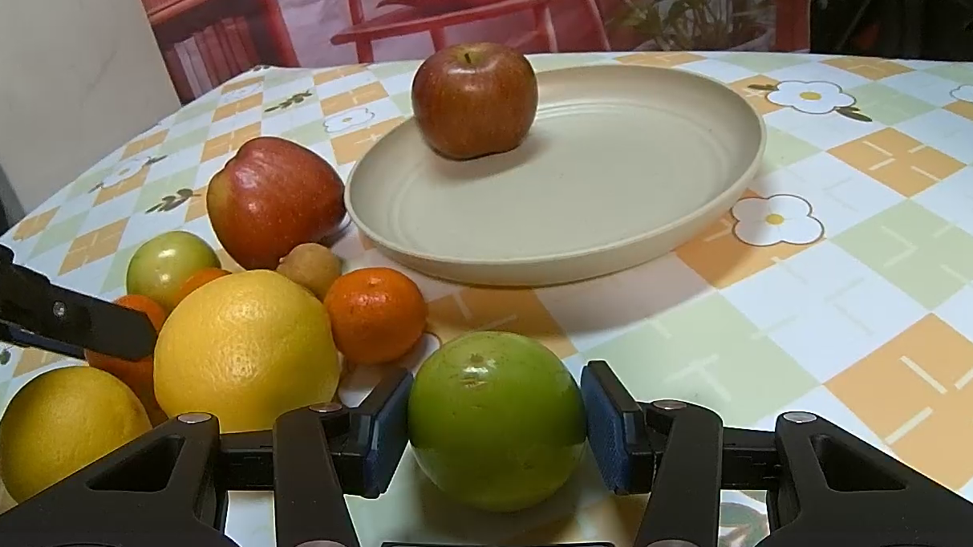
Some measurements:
The true width of the dark red apple near [474, 97] is 65 mm.
The beige plate lies at roughly 286 mm from the camera.
Between the green fruit near [496, 408] and the dark red apple near [474, 97], the one that comes first in depth is the green fruit.
